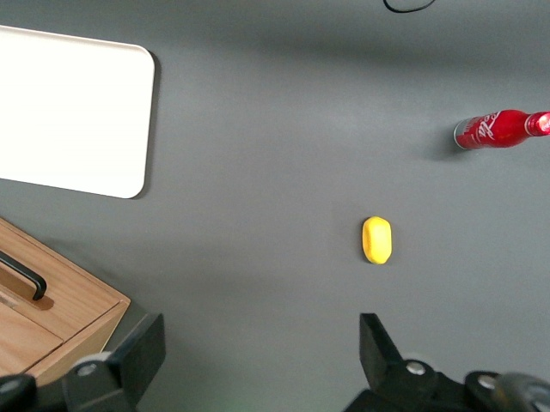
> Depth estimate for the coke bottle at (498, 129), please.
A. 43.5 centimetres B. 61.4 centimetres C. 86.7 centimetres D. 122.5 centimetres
A
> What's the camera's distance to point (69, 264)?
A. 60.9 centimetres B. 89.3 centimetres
A
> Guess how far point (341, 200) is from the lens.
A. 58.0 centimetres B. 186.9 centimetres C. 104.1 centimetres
A
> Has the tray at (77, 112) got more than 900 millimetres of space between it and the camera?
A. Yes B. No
B
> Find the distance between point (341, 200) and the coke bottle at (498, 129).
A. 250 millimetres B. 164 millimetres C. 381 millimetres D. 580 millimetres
A
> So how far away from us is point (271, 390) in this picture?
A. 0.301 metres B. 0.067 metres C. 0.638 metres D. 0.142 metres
C
